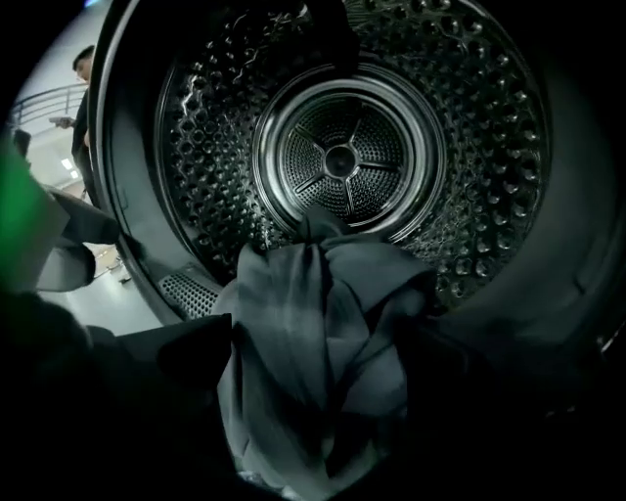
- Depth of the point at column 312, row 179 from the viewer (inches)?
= 18.0
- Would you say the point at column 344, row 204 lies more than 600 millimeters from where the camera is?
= No.
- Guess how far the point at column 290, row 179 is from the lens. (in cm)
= 48.2
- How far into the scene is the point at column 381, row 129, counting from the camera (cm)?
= 32.3
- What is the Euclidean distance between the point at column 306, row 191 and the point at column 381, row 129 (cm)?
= 29.9
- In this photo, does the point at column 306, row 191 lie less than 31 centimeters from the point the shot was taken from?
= No.
